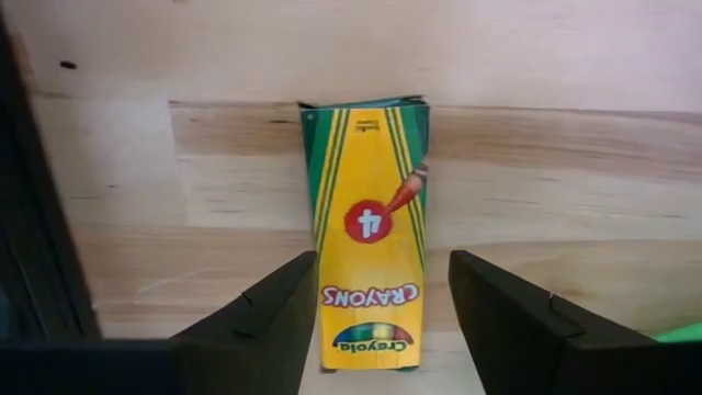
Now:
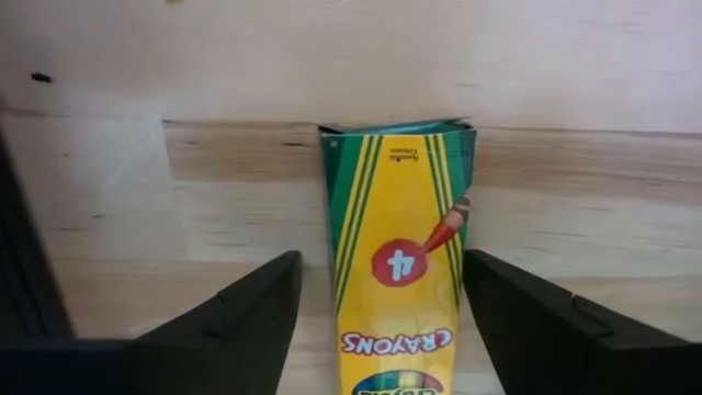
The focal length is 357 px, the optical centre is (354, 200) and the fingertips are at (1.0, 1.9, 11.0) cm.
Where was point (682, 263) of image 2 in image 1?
[621, 228]
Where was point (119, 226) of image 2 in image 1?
[130, 195]
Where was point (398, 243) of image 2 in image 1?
[366, 203]
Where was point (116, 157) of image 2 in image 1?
[129, 134]
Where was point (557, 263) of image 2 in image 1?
[511, 228]
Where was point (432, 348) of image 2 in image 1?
[401, 301]
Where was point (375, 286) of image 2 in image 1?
[348, 243]
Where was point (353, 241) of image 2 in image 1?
[328, 203]
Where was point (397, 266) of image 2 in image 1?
[366, 224]
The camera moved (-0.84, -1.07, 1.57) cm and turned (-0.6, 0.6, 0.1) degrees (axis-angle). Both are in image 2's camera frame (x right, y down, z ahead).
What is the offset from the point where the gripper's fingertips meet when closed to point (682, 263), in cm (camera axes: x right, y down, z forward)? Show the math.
Same point in image 1: (621, 228)
Lens distortion: small
Without the rotation = (621, 228) rotated by (0.6, -0.6, -0.1) degrees = (615, 224)
Shift in x = 615 - 682 = -67 px
Pixels from centre = 615 - 354 = 261 px
Depth = (focal length * move right - pixels from centre * move ahead) / shift = (357 * (-0.84) - 261 * 1.57) / (-67) = (-299.88 - 409.77) / (-67) = -709.65 / (-67) = 10.6 cm
Right of the camera ≈ 9.9 cm
Down from the camera ≈ 1.9 cm
Offset = (right, down, depth) - fingertips = (9.9, 1.9, 10.6) - (1.0, 1.9, 11.0) = (8.9, 0.0, -0.4) cm
Would the fingertips close on that exact spot? no
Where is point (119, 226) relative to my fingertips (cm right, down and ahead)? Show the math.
Same point in image 1: (130, 195)
Lens distortion: small
Without the rotation = (130, 195) rotated by (0.6, -0.6, -0.1) degrees = (125, 192)
Shift in y = 192 - 226 = -34 px
Pixels from centre = 192 - 200 = -8 px
Depth = (focal length * move down - pixels from centre * move ahead) / shift = (357 * (-1.07) - (-8) * 1.57) / (-34) = (-381.99 - (-12.56)) / (-34) = -369.43 / (-34) = 10.9 cm
Right of the camera = (x - centre x) * depth / focal length = (119 - 354) * 10.9 / 357 = -7.2 cm
Down from the camera = (y - centre y) * depth / focal length = (226 - 200) * 10.9 / 357 = 0.8 cm
Offset = (right, down, depth) - fingertips = (-7.2, 0.8, 10.9) - (1.0, 1.9, 11.0) = (-8.2, -1.1, -0.1) cm
Would the fingertips close on that exact spot? no
